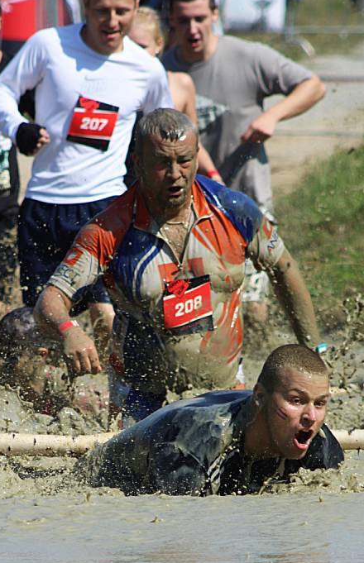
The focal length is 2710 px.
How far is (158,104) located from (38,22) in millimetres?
12944

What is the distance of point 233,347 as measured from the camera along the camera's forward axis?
40.6 feet

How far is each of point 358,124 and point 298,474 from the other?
20129 millimetres

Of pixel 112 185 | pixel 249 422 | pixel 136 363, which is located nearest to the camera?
pixel 249 422

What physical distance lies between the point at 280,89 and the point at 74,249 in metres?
5.86

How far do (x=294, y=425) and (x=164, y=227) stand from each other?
1982 millimetres

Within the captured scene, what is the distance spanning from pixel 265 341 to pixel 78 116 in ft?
11.3

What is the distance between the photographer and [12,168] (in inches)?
622

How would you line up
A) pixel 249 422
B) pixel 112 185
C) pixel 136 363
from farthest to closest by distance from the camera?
pixel 112 185, pixel 136 363, pixel 249 422

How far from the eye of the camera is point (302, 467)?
10.5 m

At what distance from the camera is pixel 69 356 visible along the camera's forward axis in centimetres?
1123

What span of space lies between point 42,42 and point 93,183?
81 cm

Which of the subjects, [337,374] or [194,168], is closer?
[194,168]

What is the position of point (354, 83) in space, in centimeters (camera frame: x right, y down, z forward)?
(221, -253, 3468)

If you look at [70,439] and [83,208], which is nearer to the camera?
[70,439]

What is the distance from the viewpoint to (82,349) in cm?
1113

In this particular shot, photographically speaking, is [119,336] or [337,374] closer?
[119,336]

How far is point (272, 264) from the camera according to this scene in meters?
12.3

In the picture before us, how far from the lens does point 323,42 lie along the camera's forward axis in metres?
40.2

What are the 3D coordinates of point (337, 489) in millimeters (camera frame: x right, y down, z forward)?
(608, 809, 10550)

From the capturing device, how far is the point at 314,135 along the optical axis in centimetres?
2983

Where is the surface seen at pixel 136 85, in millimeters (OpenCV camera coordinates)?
(-247, -1056, 14597)

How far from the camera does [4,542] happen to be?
9.18 m
